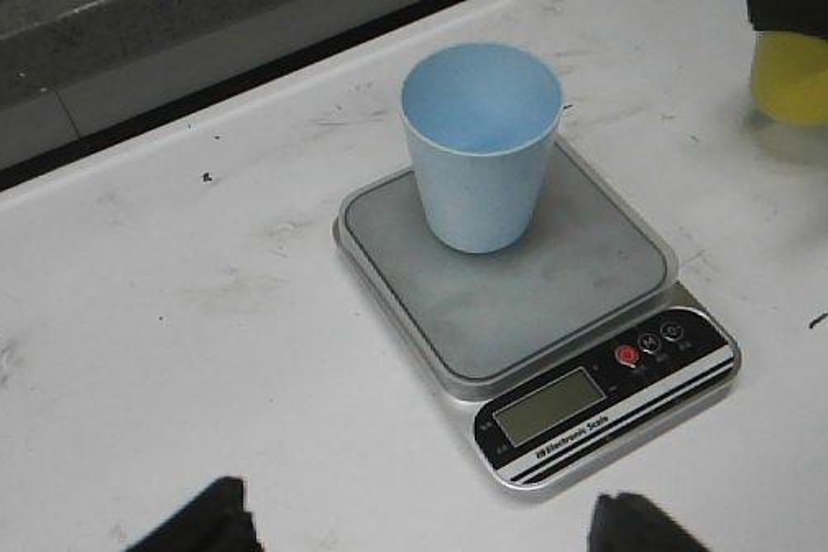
d(the yellow bottle at (805, 81), the cup at (480, 102)): 17.5 centimetres
the cup width, estimated: 6.3 centimetres
the scale depth estimate: 39.9 centimetres
